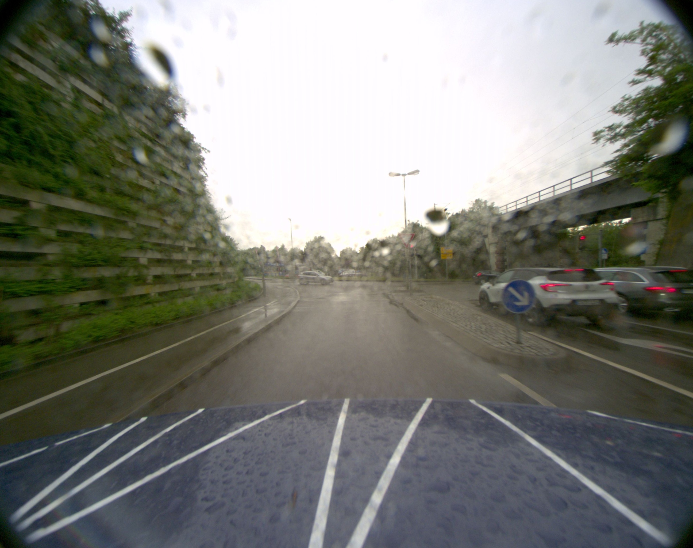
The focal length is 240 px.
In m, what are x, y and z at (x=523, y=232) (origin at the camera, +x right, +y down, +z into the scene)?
(25.07, -6.35, 34.80)

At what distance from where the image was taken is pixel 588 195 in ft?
70.8

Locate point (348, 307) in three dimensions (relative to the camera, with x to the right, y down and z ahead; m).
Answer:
(0.05, 1.46, 11.38)

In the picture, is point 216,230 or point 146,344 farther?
point 216,230

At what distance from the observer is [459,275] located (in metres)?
36.7

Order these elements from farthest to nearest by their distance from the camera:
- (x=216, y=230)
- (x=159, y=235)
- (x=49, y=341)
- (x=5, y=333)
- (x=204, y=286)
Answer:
(x=216, y=230)
(x=204, y=286)
(x=159, y=235)
(x=49, y=341)
(x=5, y=333)

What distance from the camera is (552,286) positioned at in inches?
236

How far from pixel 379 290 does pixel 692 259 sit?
15653 millimetres

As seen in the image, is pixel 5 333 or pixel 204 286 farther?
pixel 204 286

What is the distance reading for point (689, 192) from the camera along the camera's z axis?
1081cm

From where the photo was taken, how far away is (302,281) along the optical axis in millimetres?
27833

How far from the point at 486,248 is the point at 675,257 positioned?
28081 mm

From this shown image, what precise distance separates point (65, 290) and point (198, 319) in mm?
3417

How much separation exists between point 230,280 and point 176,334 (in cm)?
721

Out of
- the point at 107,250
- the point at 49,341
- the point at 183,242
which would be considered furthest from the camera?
the point at 183,242

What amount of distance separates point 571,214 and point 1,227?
114ft

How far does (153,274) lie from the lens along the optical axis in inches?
325

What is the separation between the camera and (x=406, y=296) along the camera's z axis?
15.6 meters

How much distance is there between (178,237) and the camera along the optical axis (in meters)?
10.3

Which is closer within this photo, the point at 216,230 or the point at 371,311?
the point at 371,311

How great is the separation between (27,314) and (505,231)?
41.9 metres

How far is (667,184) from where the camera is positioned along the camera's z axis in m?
11.4

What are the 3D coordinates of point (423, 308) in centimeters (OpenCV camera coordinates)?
(304, 125, 976)
